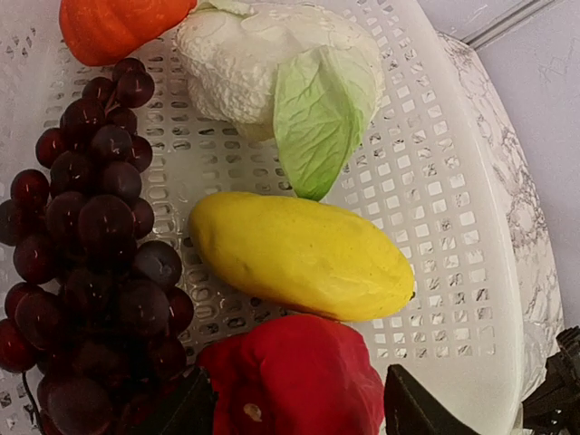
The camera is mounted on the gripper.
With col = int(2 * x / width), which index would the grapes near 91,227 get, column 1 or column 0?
Column 0.

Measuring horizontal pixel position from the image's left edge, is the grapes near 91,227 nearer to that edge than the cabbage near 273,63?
Yes.

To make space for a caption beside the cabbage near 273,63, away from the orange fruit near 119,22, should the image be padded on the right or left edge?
Right.

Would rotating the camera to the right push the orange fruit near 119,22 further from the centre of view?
Yes.

